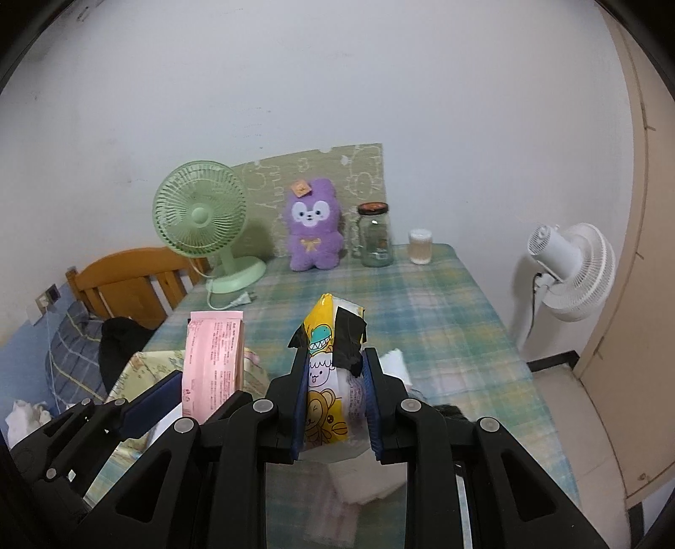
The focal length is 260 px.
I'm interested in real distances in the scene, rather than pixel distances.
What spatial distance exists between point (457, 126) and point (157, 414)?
756 mm

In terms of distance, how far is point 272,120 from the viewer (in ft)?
1.77

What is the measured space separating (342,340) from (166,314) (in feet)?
3.44

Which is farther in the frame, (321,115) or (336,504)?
(321,115)

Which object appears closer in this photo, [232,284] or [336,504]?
[336,504]

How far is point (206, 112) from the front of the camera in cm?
51.6

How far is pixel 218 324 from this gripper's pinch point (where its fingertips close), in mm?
72

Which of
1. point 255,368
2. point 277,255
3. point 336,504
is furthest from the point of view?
point 277,255

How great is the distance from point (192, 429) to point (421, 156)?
2.252 ft

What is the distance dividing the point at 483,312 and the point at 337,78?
615mm

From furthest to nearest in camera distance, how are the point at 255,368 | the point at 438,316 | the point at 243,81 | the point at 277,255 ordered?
the point at 277,255 → the point at 243,81 → the point at 438,316 → the point at 255,368

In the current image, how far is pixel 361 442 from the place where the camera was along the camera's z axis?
0.299 ft

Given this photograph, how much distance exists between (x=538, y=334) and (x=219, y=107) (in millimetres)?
1404

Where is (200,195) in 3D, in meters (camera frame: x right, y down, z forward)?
(-0.275, -0.193, 0.454)

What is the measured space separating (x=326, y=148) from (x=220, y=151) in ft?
0.96

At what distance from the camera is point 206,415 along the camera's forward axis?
0.12 meters

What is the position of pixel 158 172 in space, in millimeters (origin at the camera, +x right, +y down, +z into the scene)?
(-542, -363, 601)

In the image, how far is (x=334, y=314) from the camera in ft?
0.39

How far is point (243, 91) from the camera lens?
49.2 cm

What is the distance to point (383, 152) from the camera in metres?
0.57

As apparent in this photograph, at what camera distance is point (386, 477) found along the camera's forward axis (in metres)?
0.20

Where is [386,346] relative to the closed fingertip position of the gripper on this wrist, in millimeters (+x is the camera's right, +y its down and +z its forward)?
(78, 49, 261)

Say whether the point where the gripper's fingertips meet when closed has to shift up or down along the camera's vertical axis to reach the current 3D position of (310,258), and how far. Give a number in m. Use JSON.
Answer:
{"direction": "up", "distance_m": 0.113}

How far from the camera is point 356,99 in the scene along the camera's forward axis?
505mm

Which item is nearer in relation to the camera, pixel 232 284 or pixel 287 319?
pixel 287 319

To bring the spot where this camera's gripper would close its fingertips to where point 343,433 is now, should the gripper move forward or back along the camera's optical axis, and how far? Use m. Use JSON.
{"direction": "back", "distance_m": 0.043}

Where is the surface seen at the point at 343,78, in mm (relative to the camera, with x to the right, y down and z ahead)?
(20, -513, 474)
